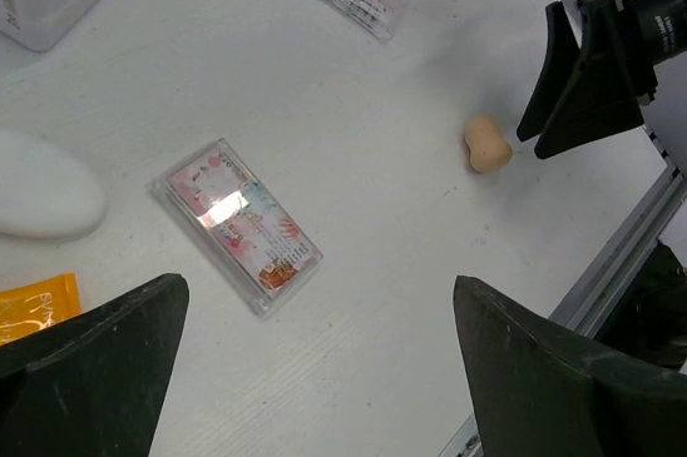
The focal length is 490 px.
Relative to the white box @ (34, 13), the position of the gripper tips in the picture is lower.
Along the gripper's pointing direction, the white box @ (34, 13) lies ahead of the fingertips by 200 millimetres.
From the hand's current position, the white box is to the left.
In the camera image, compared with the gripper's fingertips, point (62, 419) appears lower.
